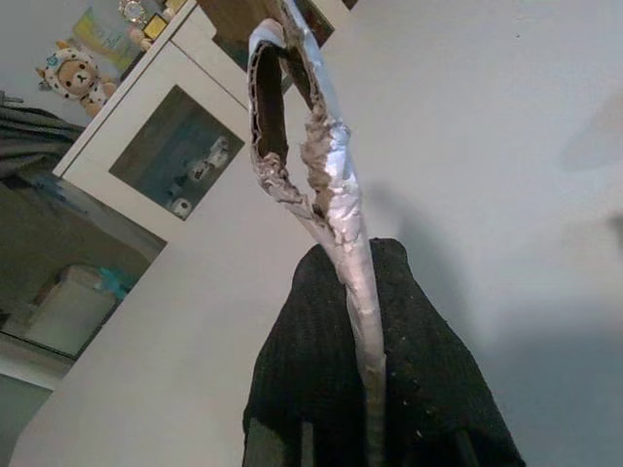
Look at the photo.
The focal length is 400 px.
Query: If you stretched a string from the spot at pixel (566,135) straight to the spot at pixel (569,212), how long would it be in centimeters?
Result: 4.1 centimetres
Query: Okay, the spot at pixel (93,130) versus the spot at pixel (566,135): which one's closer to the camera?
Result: the spot at pixel (566,135)
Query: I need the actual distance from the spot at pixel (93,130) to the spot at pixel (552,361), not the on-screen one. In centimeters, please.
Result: 87.9 centimetres
